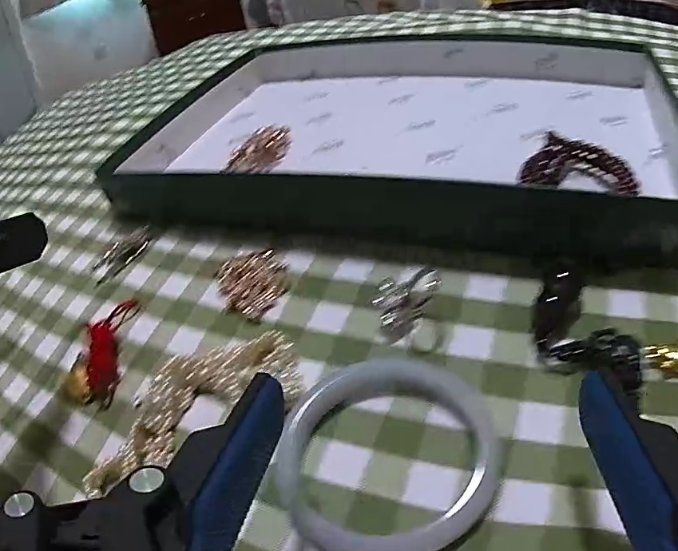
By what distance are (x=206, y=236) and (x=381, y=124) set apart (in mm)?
135

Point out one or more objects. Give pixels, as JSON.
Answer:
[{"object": "whole pale bangle", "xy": [393, 463]}]

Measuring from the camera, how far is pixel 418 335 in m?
0.177

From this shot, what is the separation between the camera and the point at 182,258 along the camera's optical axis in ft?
0.801

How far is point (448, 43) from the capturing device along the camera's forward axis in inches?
13.13

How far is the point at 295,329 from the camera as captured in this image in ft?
0.632

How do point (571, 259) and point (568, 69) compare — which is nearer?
point (571, 259)

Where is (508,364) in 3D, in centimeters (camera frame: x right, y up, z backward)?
(5.7, -3.1, -15.9)

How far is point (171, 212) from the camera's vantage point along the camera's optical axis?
0.263 m

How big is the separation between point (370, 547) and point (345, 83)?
340 millimetres

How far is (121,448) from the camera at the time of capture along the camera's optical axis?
165 mm

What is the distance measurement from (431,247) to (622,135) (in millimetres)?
149

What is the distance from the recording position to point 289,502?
0.452 feet

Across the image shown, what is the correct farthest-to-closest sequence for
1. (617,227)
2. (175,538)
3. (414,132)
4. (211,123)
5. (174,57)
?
(174,57), (211,123), (414,132), (617,227), (175,538)

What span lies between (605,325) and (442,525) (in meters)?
0.096

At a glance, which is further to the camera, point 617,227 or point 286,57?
point 286,57

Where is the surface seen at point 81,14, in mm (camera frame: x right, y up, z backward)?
(-1406, 1295, -2022)

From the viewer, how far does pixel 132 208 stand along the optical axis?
0.903 feet
